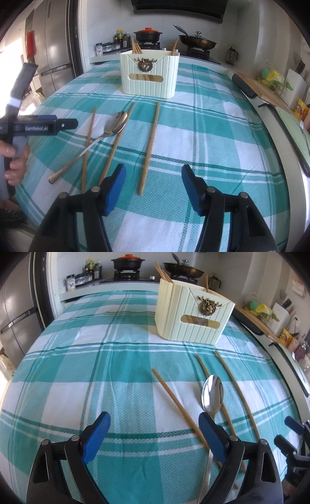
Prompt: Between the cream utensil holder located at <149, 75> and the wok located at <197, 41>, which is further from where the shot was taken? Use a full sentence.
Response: Between the cream utensil holder located at <149, 75> and the wok located at <197, 41>, the one that lies farther from the camera is the wok.

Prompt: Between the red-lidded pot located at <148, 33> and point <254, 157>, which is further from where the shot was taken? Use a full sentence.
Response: Between the red-lidded pot located at <148, 33> and point <254, 157>, the one that lies farther from the camera is the red-lidded pot located at <148, 33>.

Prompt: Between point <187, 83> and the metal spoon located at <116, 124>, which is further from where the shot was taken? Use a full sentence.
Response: Between point <187, 83> and the metal spoon located at <116, 124>, the one that lies farther from the camera is point <187, 83>.

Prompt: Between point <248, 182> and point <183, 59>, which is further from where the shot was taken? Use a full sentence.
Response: Between point <248, 182> and point <183, 59>, the one that lies farther from the camera is point <183, 59>.

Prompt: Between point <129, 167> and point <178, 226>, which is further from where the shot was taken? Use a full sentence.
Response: Between point <129, 167> and point <178, 226>, the one that lies farther from the camera is point <129, 167>.

